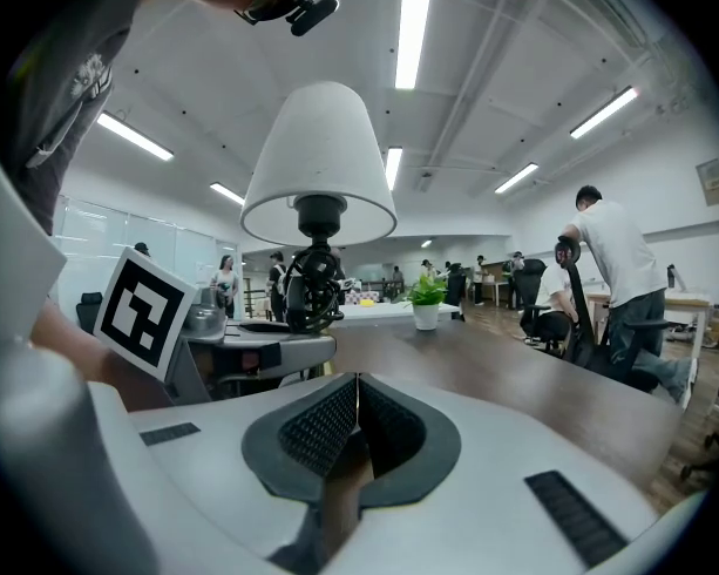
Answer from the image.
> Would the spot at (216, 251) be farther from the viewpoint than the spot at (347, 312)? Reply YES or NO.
YES.
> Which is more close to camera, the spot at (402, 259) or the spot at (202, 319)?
spot at (202, 319)
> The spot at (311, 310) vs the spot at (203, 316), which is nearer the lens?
spot at (203, 316)
